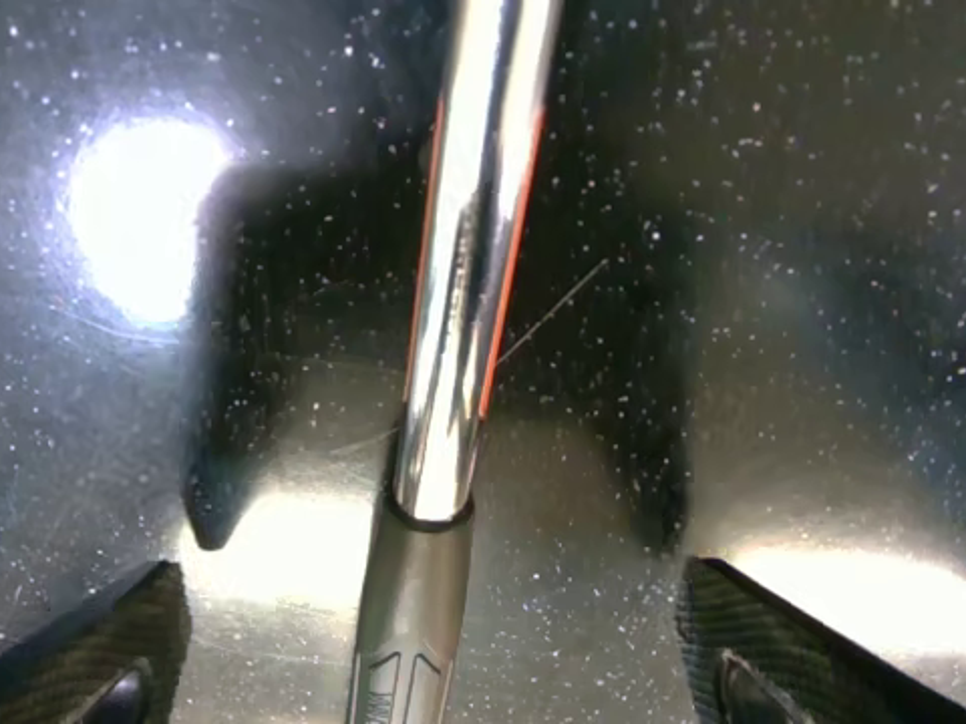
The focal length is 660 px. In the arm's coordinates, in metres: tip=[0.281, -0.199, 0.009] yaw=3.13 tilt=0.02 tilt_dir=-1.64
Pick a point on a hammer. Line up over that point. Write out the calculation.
Hammer: at (467, 242)
Spot straight below the gripper: (435, 570)
Error right in the image ≈ 0.003 m
Error up in the image ≈ 0.051 m
Image right, in the arm's axes = (cos(yaw), sin(yaw)) = (cos(3.13), sin(3.13)) = (-1.000, 0.012)
Image up, in the arm's axes = (-sin(yaw), cos(yaw)) = (-0.012, -1.000)
Move = error right × image right + error up × image up = 0.003 × (-1.000, 0.012) + 0.051 × (-0.012, -1.000) = (-0.004, -0.051) m
New position = tip + move = (0.281, -0.199) + (-0.004, -0.051) = (0.277, -0.250) m
Distance to move = √((-0.004)² + (-0.051)²) = 0.051 m
Lined up before the move (within 0.02 m)? 0.051 ≥ 0.02, so no
